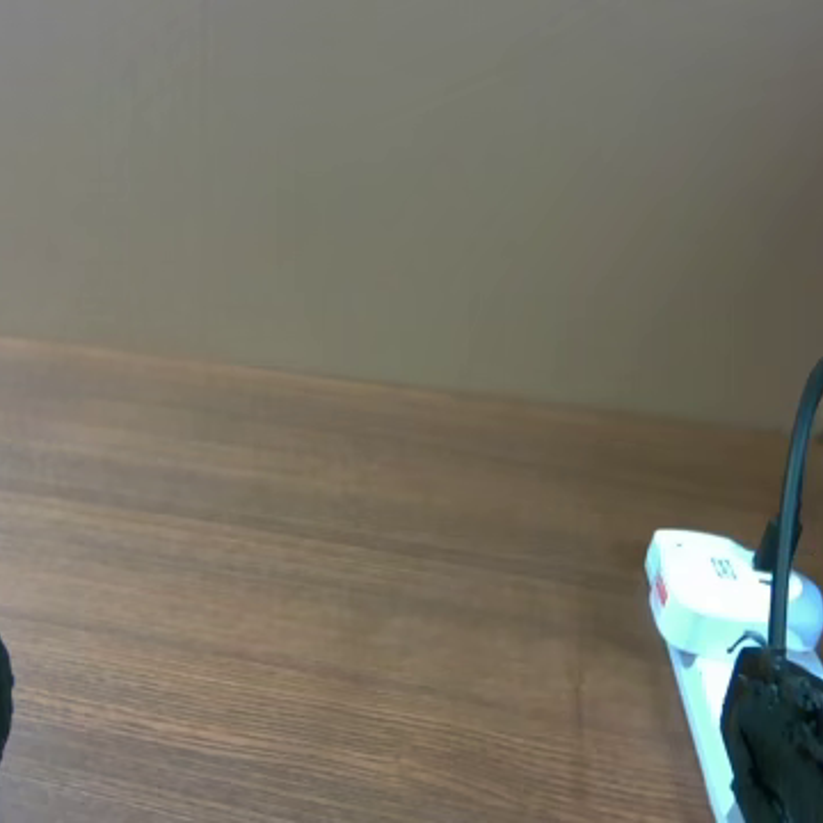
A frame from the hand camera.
the white adapter located at <709, 590> distance along gripper axis ... 193 millimetres
side shift to align with the white adapter located at <709, 590> ... right 149 millimetres
